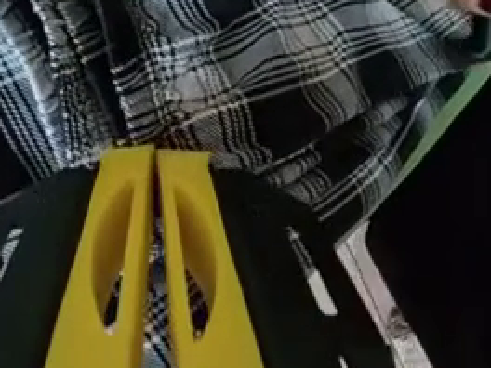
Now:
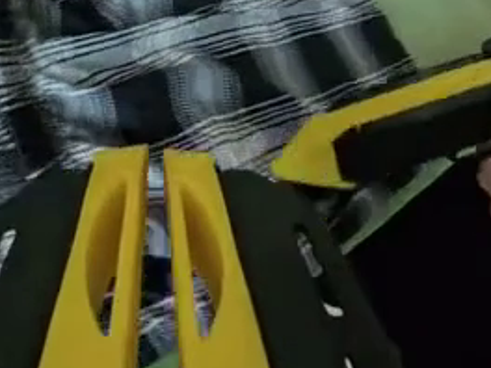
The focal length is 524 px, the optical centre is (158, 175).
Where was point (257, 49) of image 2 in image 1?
out of view
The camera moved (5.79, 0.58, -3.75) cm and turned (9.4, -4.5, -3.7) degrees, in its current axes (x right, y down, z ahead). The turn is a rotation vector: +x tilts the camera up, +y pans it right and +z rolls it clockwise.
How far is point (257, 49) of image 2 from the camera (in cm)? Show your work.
In image 1: out of view, so can't triangulate
Depth ≈ 35.4 cm
